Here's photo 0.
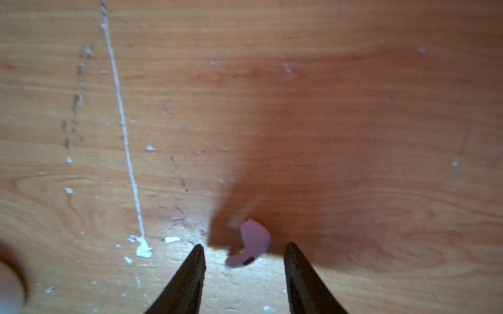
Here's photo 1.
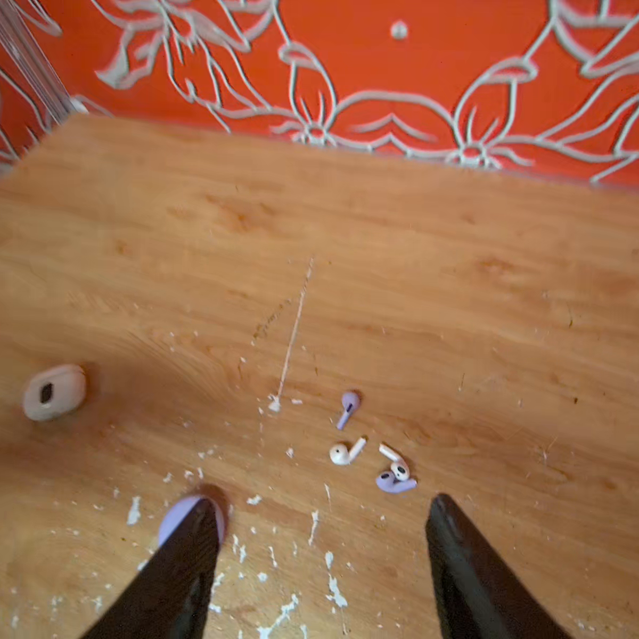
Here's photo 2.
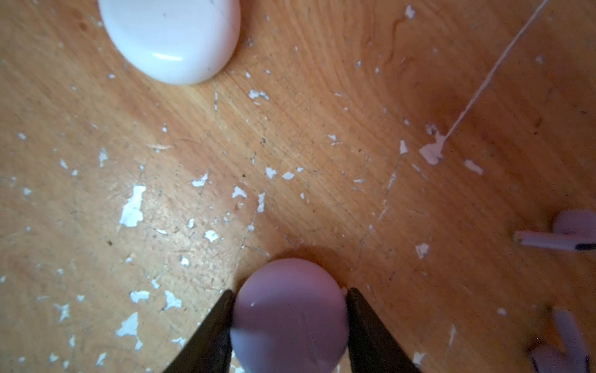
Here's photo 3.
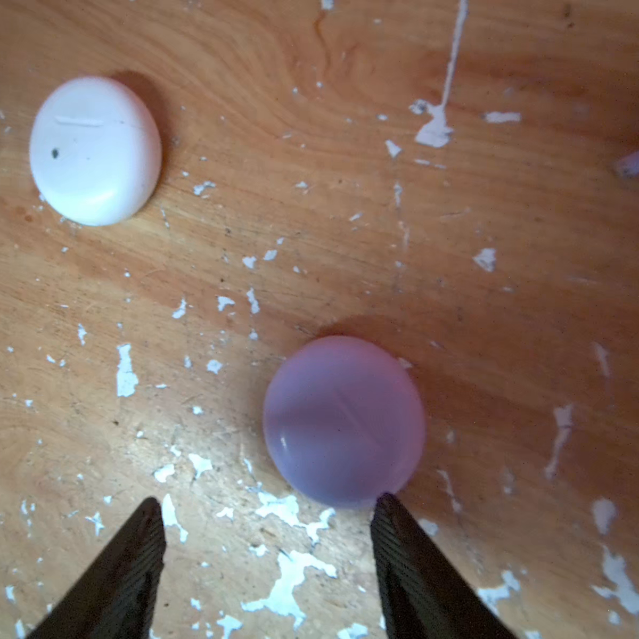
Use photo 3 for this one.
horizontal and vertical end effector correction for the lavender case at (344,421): right 2 cm and up 1 cm
